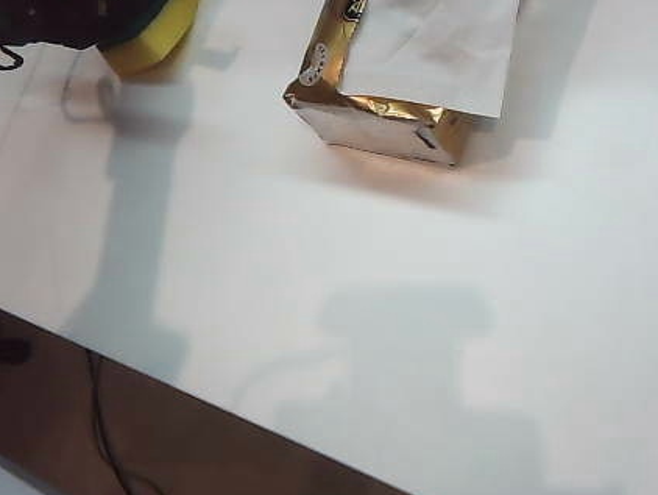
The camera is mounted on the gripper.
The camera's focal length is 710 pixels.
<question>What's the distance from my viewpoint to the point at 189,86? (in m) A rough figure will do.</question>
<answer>0.55</answer>
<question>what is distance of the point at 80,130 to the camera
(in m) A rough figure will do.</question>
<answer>0.61</answer>
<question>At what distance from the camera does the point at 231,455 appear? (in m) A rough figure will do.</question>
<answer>1.44</answer>
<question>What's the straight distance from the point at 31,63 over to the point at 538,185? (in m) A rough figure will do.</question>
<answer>0.51</answer>
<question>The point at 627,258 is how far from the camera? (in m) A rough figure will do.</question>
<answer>0.33</answer>
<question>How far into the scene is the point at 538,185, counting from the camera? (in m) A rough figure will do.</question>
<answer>0.37</answer>
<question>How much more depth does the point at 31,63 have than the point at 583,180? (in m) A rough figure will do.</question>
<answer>0.32</answer>
